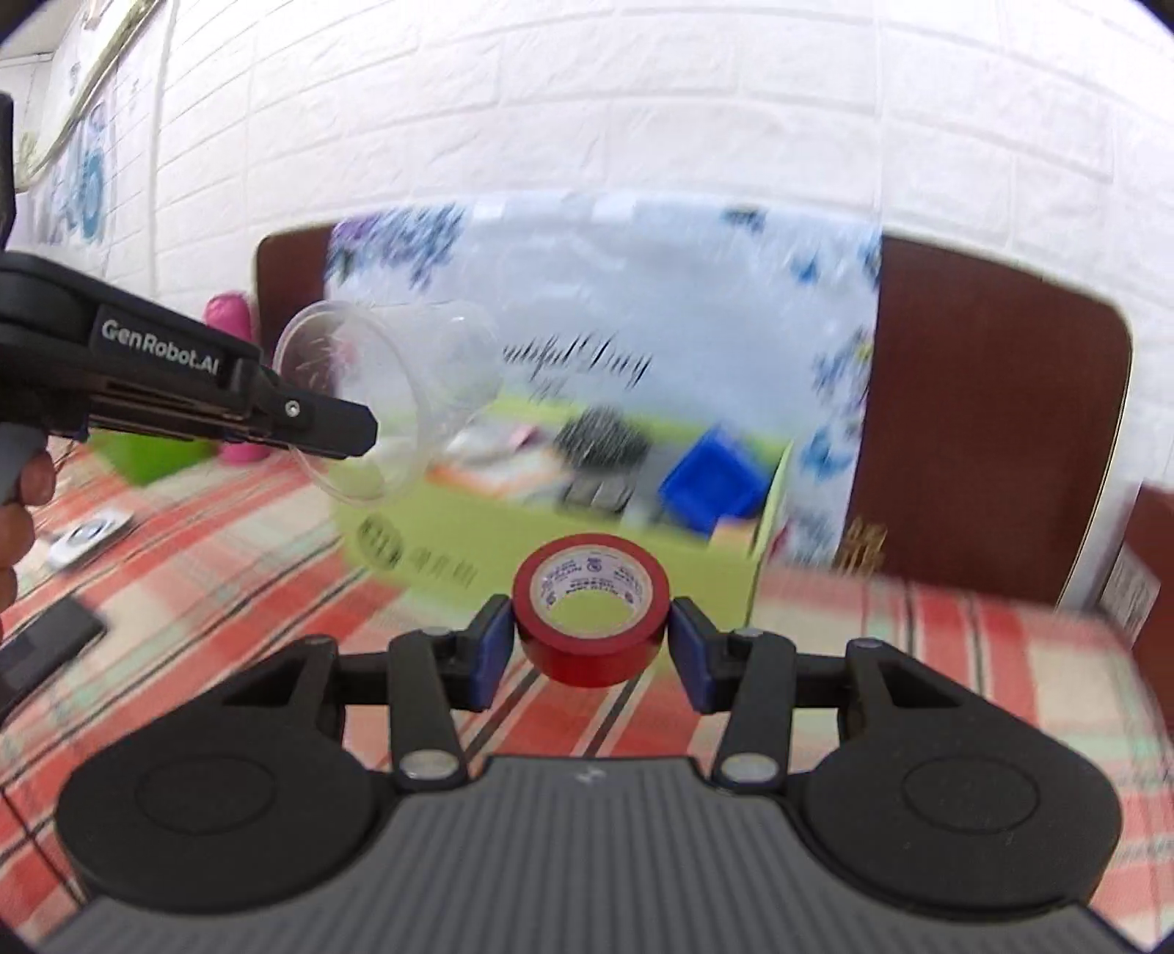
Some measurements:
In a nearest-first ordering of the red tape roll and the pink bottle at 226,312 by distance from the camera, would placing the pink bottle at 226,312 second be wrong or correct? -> Correct
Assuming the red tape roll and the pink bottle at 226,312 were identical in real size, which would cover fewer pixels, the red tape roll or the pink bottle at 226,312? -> The pink bottle
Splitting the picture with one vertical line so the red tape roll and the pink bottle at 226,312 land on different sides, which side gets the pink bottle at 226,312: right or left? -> Left
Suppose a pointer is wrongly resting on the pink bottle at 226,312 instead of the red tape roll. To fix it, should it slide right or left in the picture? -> Right
